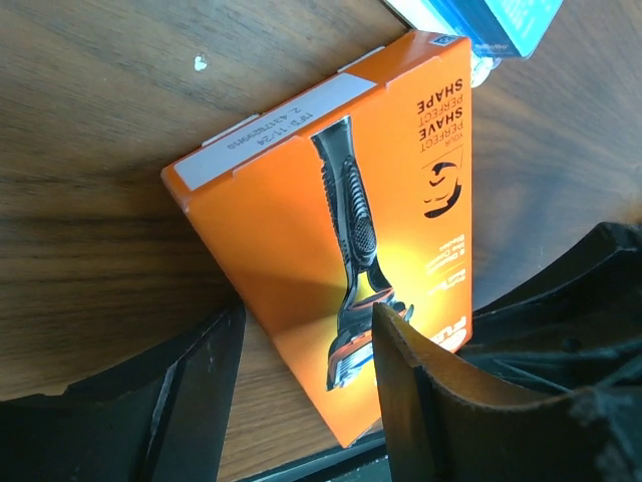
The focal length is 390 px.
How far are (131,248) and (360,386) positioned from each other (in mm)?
122

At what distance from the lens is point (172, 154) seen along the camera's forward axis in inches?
4.35

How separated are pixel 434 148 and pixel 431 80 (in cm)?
2.3

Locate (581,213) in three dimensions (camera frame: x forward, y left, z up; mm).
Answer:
(316, -207, 25)

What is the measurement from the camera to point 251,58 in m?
0.111

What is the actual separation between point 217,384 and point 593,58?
0.823ft

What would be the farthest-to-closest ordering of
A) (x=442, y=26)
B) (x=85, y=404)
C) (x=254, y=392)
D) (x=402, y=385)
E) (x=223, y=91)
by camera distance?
(x=254, y=392), (x=442, y=26), (x=223, y=91), (x=402, y=385), (x=85, y=404)

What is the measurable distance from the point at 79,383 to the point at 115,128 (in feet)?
0.204

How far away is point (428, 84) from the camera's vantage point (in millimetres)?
116

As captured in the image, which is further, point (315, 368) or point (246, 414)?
point (246, 414)

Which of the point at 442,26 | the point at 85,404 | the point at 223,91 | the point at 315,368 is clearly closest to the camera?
the point at 85,404

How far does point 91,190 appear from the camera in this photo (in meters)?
0.103

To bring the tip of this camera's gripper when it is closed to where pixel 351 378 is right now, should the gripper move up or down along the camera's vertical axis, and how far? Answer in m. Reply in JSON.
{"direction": "down", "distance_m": 0.037}

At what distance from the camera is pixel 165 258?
0.125 meters

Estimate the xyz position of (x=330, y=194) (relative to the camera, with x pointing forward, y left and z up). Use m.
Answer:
(0.117, -0.001, 0.015)

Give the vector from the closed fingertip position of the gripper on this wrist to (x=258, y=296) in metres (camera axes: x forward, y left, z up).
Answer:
(-0.024, 0.014, 0.008)

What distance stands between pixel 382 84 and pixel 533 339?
17.2 centimetres

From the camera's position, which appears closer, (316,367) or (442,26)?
(442,26)

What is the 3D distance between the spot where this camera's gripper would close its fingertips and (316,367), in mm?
28

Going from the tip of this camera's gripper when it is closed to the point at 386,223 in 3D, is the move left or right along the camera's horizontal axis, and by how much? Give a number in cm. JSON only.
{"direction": "right", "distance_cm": 2.9}

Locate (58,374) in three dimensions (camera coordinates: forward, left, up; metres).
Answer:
(0.123, 0.085, -0.041)

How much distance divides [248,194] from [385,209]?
52 millimetres

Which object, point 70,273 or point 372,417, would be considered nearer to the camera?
point 70,273

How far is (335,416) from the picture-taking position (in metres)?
0.187

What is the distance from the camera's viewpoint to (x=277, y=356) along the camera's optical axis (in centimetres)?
18.1

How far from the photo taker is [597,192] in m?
0.314

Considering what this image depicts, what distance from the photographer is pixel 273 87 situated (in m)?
0.118
